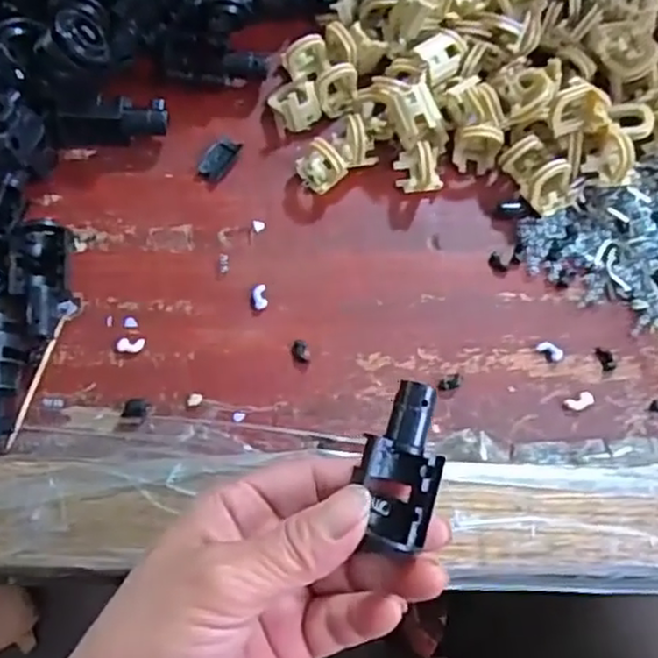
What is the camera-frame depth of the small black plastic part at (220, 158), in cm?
34.5
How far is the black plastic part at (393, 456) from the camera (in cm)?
22.3
